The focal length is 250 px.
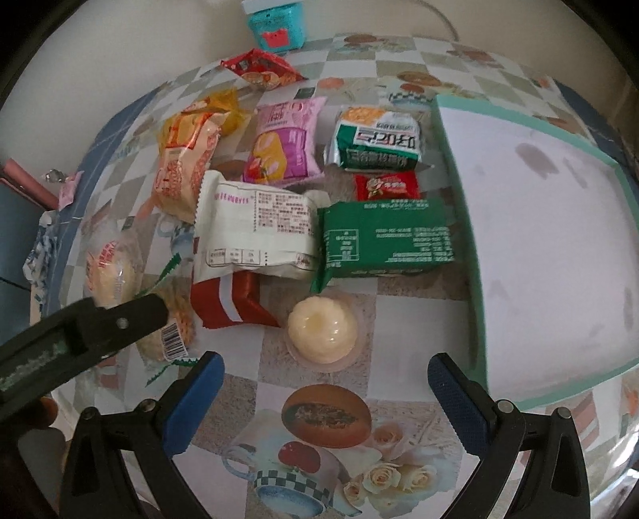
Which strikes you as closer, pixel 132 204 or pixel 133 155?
pixel 132 204

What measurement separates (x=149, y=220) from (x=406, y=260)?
23.3 cm

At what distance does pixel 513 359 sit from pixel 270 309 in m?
0.157

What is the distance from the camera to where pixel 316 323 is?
106 millimetres

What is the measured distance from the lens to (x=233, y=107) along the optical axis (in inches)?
7.31

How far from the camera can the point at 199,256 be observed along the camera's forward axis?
11.4cm

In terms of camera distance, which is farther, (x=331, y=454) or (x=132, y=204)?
(x=132, y=204)

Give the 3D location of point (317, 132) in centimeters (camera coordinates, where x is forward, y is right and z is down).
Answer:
(18.4, -0.5, -12.9)

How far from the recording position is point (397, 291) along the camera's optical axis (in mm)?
140

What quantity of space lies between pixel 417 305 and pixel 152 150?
356 mm

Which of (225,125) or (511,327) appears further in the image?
(225,125)

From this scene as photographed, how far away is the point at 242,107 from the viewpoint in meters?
0.219

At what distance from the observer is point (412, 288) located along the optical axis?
13.9 cm

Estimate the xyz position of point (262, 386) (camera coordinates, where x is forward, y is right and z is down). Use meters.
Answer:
(0.136, -0.037, 0.064)

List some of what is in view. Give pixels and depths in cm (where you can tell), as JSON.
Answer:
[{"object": "empty tray", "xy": [547, 236]}, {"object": "bench", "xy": [415, 319], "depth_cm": 13.3}, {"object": "round jelly cup", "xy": [323, 328], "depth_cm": 10.6}]

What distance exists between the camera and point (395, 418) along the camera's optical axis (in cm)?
11.9

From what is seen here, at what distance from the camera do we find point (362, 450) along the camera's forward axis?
4.56 inches

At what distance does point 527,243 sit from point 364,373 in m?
0.145
